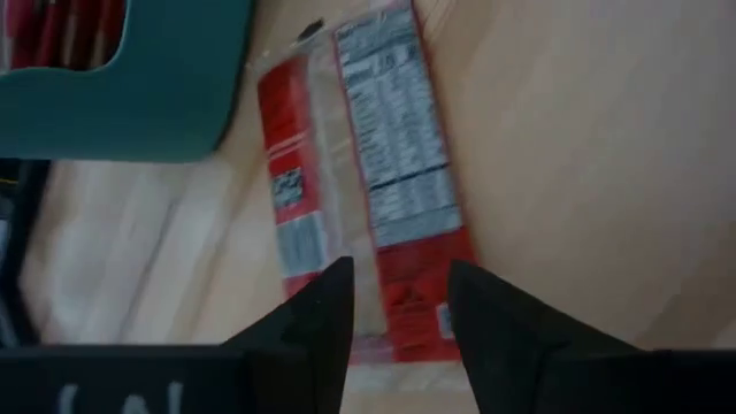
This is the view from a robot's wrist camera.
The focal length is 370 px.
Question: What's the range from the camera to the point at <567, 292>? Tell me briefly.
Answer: About 141 millimeters.

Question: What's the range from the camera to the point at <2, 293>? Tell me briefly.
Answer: About 430 millimeters.

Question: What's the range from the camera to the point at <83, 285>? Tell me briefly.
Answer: About 351 millimeters.

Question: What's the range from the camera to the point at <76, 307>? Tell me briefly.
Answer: About 357 millimeters.

